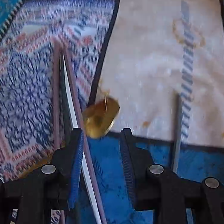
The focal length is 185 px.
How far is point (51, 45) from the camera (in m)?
0.242
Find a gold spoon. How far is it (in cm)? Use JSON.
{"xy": [102, 116], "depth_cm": 18.5}
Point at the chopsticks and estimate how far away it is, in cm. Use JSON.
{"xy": [72, 107], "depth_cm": 20.0}
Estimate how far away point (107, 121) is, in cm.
18.2
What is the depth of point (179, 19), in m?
0.231
